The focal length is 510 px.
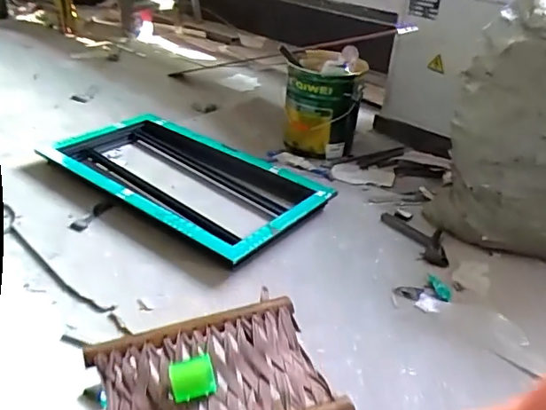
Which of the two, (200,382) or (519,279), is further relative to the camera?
(519,279)

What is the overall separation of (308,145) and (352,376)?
3.528ft

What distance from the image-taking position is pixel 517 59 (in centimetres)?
117.2

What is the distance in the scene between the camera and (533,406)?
0.383 metres

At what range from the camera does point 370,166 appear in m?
1.929

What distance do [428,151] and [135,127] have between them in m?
1.147

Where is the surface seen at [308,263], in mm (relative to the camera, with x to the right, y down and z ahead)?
(95, 157, 1368)

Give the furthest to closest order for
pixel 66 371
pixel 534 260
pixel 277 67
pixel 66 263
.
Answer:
pixel 277 67
pixel 534 260
pixel 66 263
pixel 66 371

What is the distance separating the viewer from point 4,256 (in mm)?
1256

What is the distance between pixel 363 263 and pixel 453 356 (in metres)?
0.370

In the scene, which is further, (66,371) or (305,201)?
(305,201)

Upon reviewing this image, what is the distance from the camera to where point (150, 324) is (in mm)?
1149

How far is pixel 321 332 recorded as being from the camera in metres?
1.151

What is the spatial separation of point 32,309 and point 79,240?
9.33 inches

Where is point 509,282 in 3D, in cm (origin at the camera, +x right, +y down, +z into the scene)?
(62.7, 20.6, 134.1)

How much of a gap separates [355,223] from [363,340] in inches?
19.40

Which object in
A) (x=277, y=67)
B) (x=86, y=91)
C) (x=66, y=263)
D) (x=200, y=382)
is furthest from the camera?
(x=277, y=67)

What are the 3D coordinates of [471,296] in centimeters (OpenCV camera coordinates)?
(51.3, 23.8, 130.9)

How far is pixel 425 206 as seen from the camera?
1.635 m

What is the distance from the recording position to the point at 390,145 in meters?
2.079

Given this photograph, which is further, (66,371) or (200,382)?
(66,371)

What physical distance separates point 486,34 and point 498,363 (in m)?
0.789

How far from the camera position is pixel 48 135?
6.562 feet
